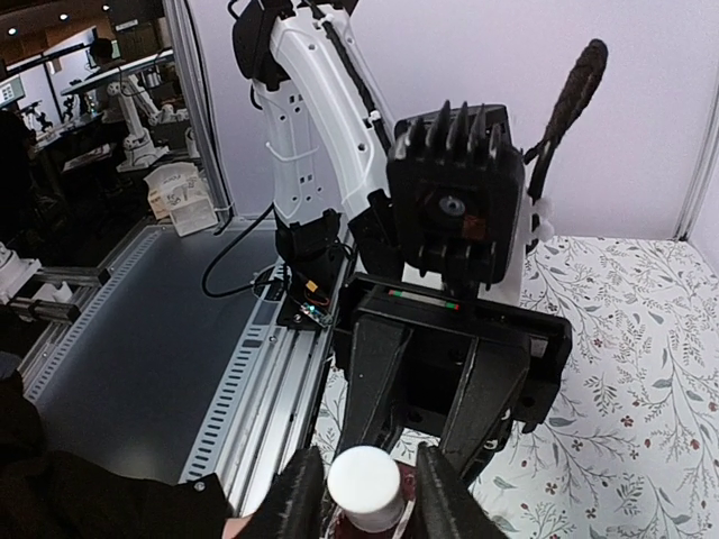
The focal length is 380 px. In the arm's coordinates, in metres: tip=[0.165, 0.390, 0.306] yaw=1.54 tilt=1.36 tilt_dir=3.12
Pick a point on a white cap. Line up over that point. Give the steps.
White cap: pixel (363, 477)
Where the gripper would land: (365, 462)
Offset right in the image ≈ 0.000 m
Offset up in the image ≈ -0.011 m
Image right, in the arm's axes = (cos(yaw), sin(yaw)) = (cos(1.54), sin(1.54)) = (0.031, 1.000)
Image up, in the arm's axes = (-sin(yaw), cos(yaw)) = (-1.000, 0.031)
Move = offset right · image right + offset up · image up = 0.000 · (0.031, 1.000) + (-0.011) · (-1.000, 0.031) = (0.011, 0.000) m
New position = tip + move = (0.165, 0.390) + (0.011, 0.000) = (0.176, 0.390) m
Distance to move = √(0.011² + 0.000²) = 0.011 m
Lined up to begin with (within 0.02 m)? 0.011 < 0.02, so yes
